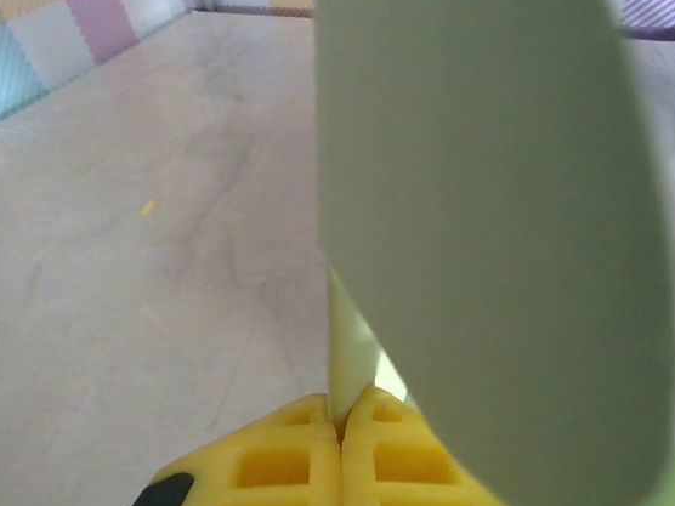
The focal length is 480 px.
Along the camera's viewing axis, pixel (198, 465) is 6.6cm out.
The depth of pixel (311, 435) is 7.4cm.
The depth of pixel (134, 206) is 39.3cm.
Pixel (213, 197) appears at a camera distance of 39.3cm.
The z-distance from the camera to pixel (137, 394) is 26.5cm.
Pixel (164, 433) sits 24.8cm from the camera.
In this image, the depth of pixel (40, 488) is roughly 23.3cm.
